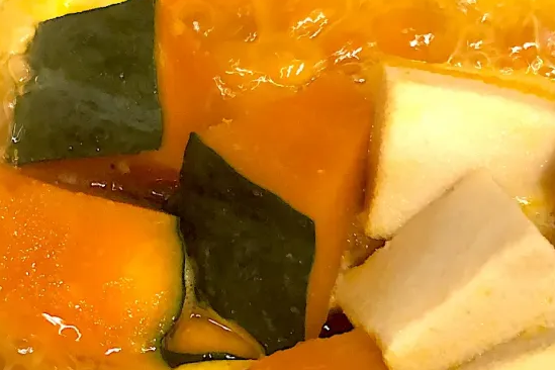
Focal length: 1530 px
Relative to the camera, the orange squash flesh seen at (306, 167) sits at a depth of 20.5 cm.
